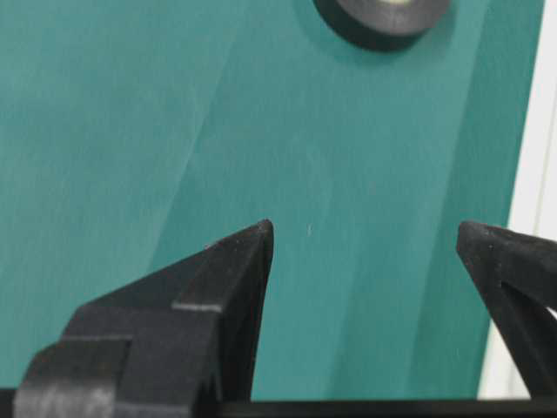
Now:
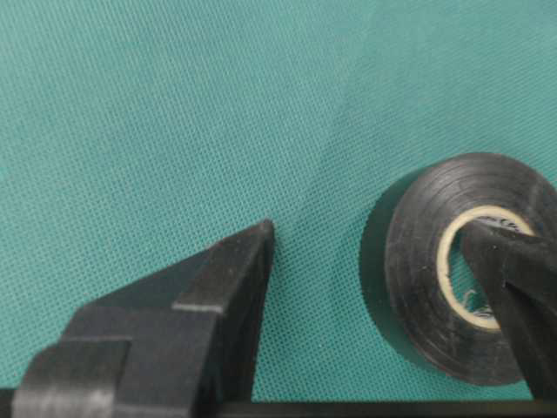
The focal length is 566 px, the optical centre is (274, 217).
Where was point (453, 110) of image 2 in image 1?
out of view
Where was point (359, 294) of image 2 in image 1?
[313, 2]
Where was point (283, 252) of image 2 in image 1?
out of view
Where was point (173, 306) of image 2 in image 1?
on the gripper
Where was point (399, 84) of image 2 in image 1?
out of view
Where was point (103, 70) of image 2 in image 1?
out of view
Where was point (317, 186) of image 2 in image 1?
out of view
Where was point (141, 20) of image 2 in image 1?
out of view
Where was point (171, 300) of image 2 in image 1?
on the gripper
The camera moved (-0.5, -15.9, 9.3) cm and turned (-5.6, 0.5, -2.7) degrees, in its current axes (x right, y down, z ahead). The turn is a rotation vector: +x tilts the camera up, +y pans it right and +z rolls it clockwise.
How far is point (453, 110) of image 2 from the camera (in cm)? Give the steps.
Match in image 1: out of view, so can't triangulate
Depth by eye ≈ 19.8 cm
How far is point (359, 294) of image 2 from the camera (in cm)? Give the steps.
Match in image 1: (313, 2)
Lens distortion: small
With the camera's turn undone = (313, 2) rotated by (5.6, -0.5, 2.7) degrees = (321, -62)
Shift in y = -62 - 294 = -356 px
Pixels from centre = -62 - 217 = -279 px
Depth = (focal length × move down - pixels from centre × move ahead) / shift = (566 × (-15.9) - (-279) × 9.3) / (-356) = (-8999.4 - (-2594.7)) / (-356) = -6404.7 / (-356) = 18.0 cm
